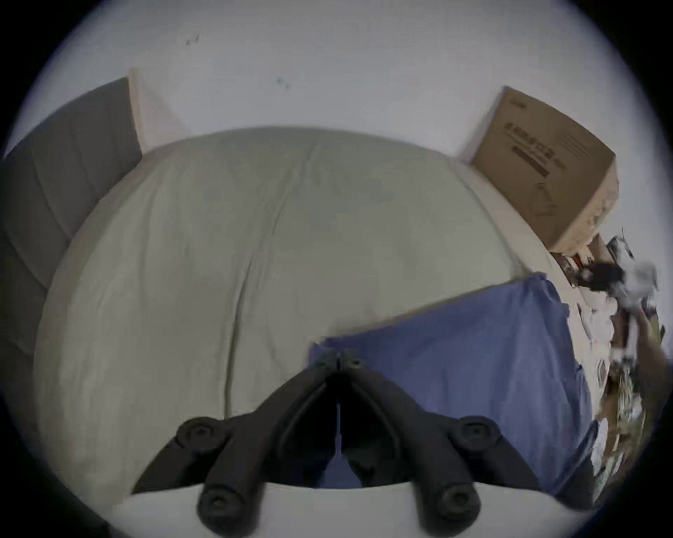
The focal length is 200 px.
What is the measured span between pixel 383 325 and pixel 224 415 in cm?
17.6

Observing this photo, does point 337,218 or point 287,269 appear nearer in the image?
point 287,269

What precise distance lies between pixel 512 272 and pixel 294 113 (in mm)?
799

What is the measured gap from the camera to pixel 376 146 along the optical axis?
1.770 feet

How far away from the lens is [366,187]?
1.171ft

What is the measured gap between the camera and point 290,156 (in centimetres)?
39.5

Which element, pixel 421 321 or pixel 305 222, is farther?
pixel 305 222

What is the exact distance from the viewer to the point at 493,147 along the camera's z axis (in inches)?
24.60

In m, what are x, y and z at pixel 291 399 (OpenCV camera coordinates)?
(-0.018, 0.050, 0.065)

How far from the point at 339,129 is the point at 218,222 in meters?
0.606

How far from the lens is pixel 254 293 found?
0.196m

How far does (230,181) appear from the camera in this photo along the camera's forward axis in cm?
30.7

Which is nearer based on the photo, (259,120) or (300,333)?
(300,333)

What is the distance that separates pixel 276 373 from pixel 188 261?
170mm

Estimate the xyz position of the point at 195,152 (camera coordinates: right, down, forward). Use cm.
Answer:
(-37.9, -31.6, 38.3)

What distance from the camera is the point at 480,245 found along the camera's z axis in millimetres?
325

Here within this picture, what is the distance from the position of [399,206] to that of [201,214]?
33.1 centimetres

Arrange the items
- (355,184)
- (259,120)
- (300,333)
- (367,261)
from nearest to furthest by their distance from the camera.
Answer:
(300,333) → (367,261) → (355,184) → (259,120)

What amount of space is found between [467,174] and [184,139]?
3.444ft

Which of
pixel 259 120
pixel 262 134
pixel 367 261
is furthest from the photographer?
pixel 259 120

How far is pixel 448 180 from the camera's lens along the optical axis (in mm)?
495

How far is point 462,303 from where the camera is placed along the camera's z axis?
0.760 ft

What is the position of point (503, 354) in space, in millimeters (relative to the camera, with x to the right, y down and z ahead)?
(226, 115, 192)
